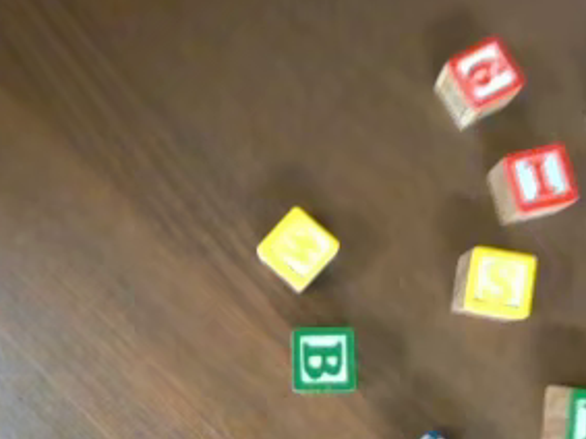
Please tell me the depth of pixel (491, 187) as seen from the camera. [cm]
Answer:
36.0 cm
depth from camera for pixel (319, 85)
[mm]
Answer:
376 mm
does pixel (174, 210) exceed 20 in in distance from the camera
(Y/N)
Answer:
N
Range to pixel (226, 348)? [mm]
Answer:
351 mm
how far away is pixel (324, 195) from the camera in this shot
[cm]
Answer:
36.5 cm
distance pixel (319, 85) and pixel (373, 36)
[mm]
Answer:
42 mm
